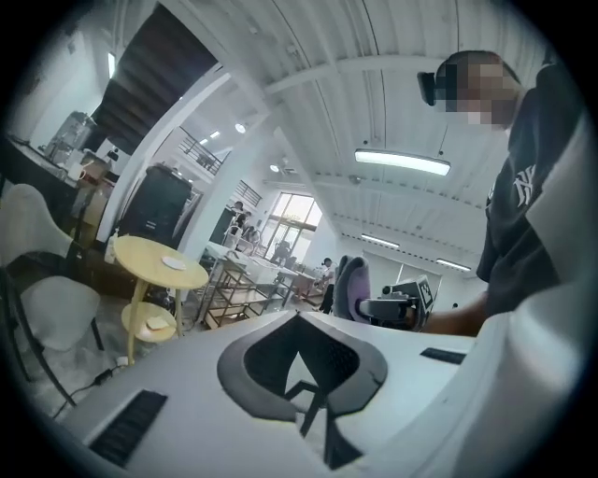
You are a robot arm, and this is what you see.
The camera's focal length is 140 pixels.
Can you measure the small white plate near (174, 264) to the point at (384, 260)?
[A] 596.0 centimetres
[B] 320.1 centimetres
[A] 596.0 centimetres
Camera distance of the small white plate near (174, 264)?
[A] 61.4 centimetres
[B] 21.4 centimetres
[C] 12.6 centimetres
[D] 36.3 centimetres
[A] 61.4 centimetres
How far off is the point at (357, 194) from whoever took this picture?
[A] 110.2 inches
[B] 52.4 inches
[A] 110.2 inches
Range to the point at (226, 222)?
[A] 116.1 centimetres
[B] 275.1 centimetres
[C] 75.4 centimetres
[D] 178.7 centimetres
[D] 178.7 centimetres
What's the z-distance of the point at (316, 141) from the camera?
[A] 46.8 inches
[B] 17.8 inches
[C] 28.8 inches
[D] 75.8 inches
[D] 75.8 inches
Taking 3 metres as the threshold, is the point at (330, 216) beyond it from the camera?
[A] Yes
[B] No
[A] Yes
